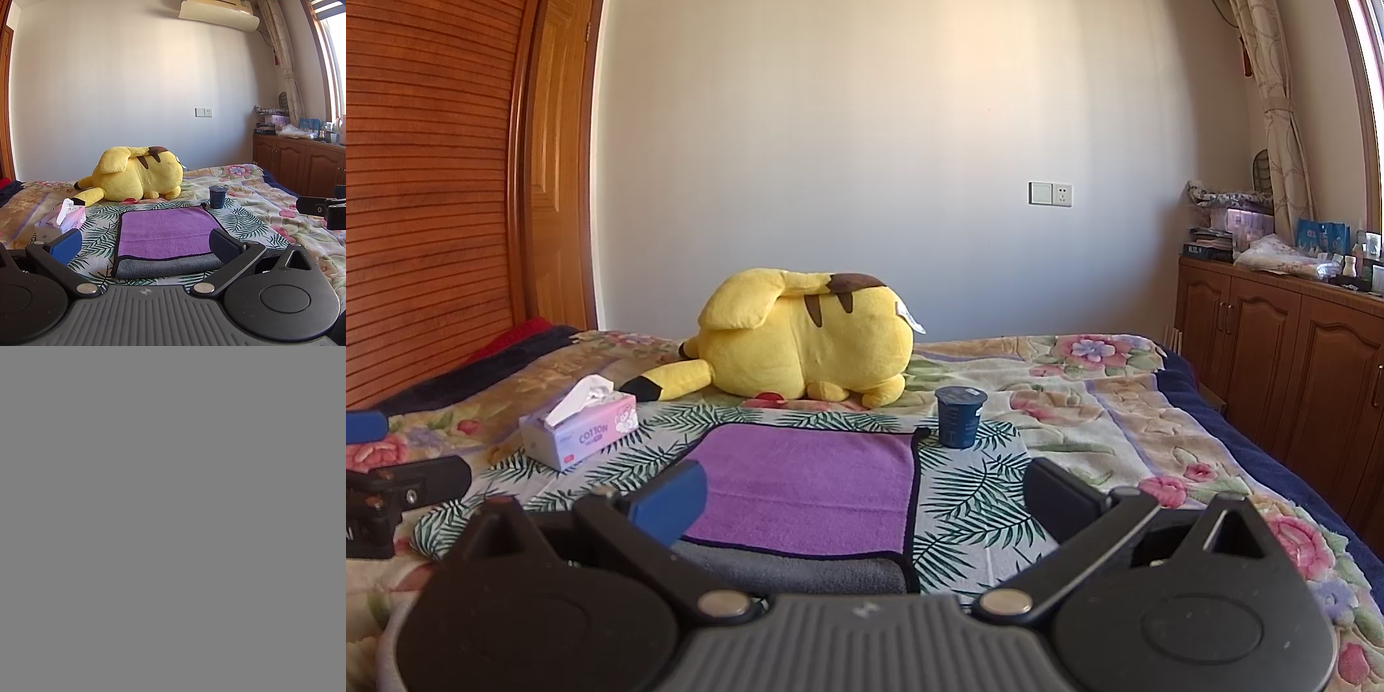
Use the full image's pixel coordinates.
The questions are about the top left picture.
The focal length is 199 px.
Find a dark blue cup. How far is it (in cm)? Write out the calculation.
Location: (217, 196)
Opposite edges: (218, 185), (218, 209)
Size in the image = 209 - 185 = 24 px
Physical size ≈ 8.1 cm
Distance = focal length * physical size / size in the image = 199 * 8.1 / 24 = 67.2 cm
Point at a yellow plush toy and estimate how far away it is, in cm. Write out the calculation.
Location: (140, 175)
Opposite edges: (92, 173), (183, 173)
Size in the image = 183 - 92 = 91 px
Physical size ≈ 38.1 cm
Distance = focal length * physical size / size in the image = 199 * 38.1 / 91 = 83.3 cm
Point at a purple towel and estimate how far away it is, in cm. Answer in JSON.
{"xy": [166, 231], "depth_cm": 51.7}
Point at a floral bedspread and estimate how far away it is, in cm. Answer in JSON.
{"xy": [264, 202], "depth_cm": 72.3}
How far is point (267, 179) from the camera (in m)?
1.001
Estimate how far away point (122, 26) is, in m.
1.455
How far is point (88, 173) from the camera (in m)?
1.840
